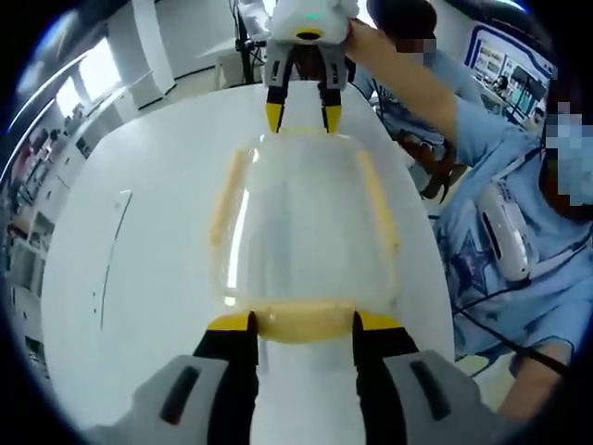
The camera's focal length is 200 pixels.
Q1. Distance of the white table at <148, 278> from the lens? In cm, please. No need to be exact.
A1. roughly 22 centimetres

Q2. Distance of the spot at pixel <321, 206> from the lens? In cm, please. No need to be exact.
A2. roughly 25 centimetres

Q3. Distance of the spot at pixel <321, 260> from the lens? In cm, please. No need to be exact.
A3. roughly 22 centimetres

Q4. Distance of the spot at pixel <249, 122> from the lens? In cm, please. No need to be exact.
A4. roughly 39 centimetres

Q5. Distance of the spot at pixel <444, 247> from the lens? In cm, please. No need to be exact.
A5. roughly 32 centimetres

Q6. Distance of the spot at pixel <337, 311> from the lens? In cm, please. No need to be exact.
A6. roughly 11 centimetres

